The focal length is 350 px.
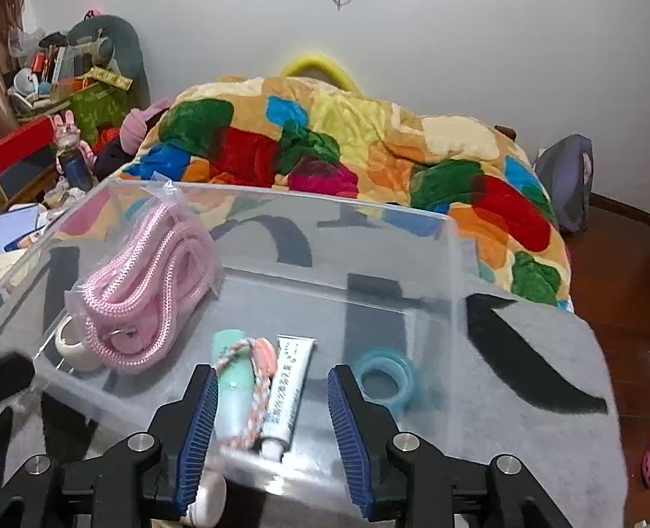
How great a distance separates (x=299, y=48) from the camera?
1.386 metres

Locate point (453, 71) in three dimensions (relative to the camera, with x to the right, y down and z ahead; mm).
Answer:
(614, -872, 1351)

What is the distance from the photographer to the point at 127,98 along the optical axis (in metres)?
1.392

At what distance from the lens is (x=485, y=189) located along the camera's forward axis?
1.878ft

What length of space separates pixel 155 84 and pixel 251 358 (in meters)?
1.876

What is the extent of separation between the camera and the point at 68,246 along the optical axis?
20.0 centimetres

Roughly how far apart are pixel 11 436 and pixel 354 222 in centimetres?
27.3

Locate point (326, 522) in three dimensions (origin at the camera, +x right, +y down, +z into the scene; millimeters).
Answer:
(6, 124, 137)

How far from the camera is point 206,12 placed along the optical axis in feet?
4.159

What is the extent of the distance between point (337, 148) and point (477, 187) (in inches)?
12.31

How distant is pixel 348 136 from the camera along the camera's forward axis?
74.3 cm

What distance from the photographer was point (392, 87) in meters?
1.471

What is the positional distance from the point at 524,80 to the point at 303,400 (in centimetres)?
173.9

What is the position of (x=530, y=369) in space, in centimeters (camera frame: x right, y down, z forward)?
(14.4, 6.8, 20.4)

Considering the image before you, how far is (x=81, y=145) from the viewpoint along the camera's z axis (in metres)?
0.911

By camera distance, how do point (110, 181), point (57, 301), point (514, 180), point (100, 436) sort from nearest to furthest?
point (100, 436), point (57, 301), point (110, 181), point (514, 180)

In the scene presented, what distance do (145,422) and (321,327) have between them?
14.0cm

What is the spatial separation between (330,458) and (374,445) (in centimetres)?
10.2

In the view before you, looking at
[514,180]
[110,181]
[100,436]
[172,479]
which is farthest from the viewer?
[514,180]

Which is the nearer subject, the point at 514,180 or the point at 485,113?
the point at 514,180

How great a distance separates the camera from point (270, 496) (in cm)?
14.5

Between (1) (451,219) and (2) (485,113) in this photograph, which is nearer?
(1) (451,219)

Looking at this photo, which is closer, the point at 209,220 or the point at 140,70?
the point at 209,220
